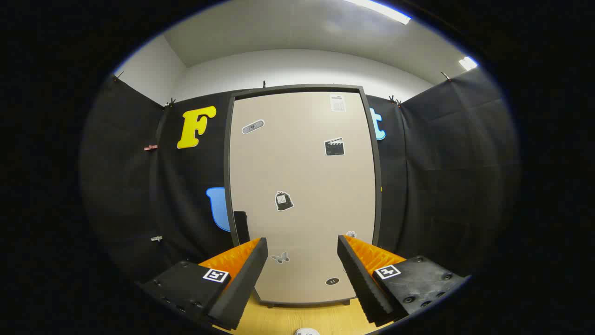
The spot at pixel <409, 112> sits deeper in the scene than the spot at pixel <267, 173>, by 56 cm.
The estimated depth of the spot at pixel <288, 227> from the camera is 35 cm.
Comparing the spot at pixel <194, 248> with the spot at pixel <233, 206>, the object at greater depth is the spot at pixel <194, 248>.
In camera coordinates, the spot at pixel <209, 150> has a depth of 79 cm.
